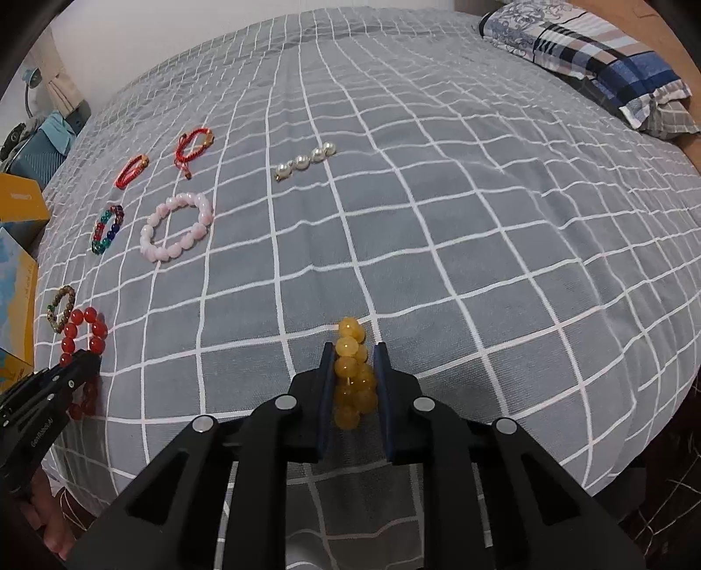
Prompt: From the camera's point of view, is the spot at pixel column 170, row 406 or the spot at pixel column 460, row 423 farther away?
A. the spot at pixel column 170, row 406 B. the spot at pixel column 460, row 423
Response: A

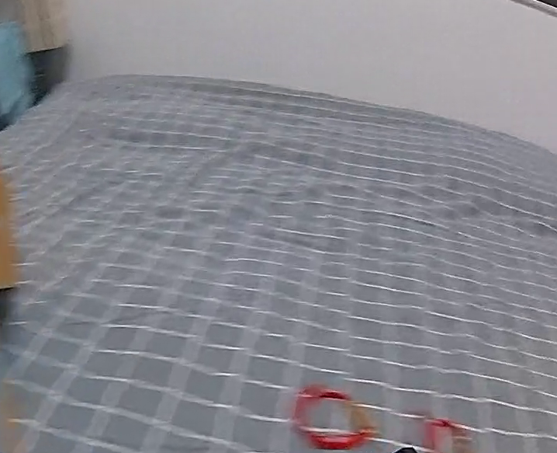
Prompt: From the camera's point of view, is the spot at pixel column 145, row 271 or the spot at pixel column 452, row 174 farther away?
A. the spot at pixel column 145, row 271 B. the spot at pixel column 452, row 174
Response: B

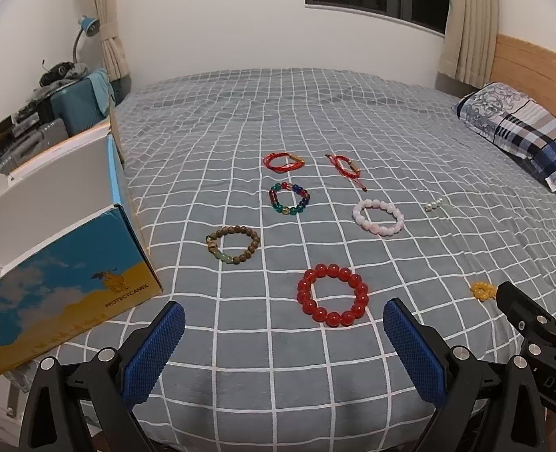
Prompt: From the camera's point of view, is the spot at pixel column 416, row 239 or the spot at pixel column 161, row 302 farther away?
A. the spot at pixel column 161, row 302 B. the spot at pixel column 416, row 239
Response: B

